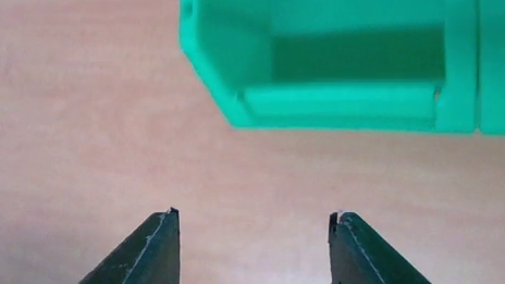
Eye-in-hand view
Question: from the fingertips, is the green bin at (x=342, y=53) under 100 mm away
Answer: nope

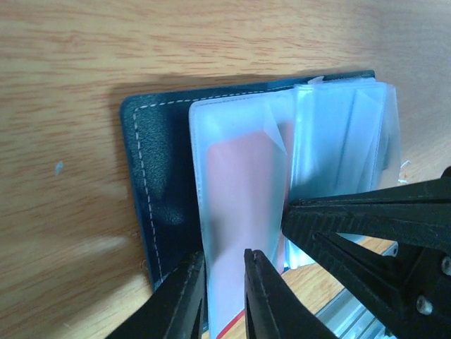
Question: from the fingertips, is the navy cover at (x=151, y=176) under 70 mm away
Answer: yep

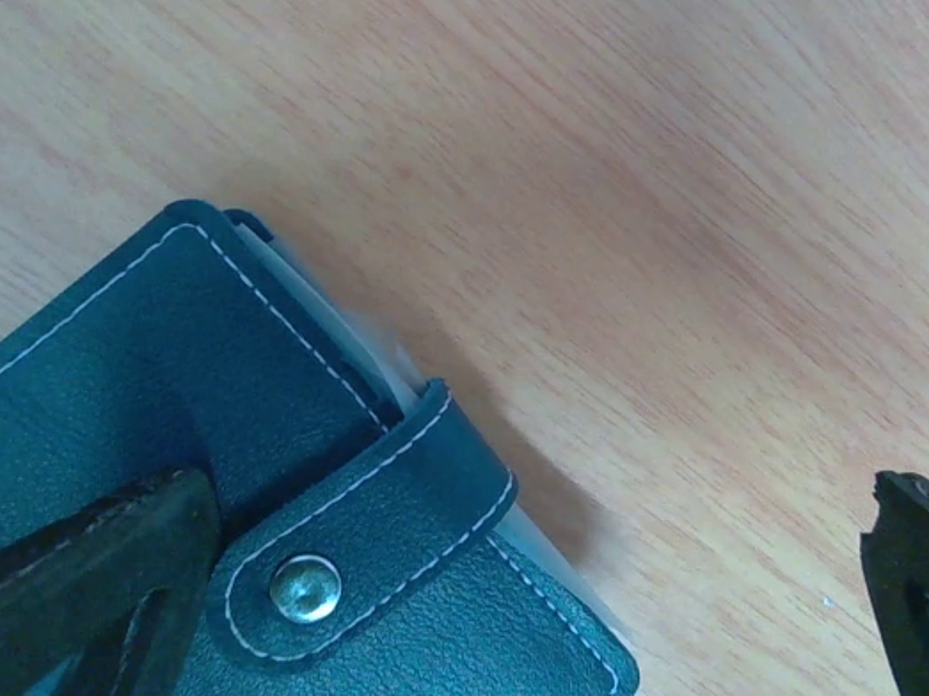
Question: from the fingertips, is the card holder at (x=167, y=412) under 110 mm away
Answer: yep

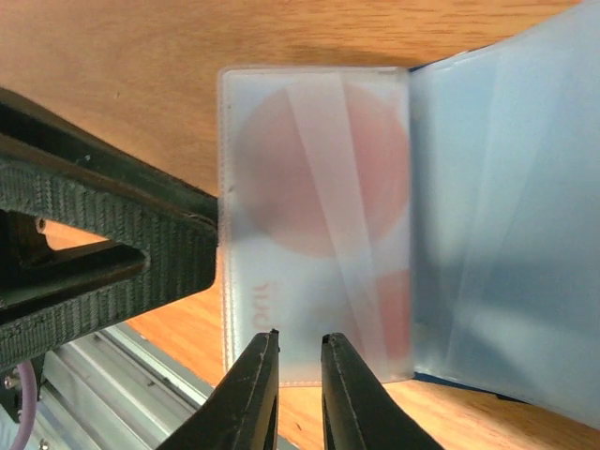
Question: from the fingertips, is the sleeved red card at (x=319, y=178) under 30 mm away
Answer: nope

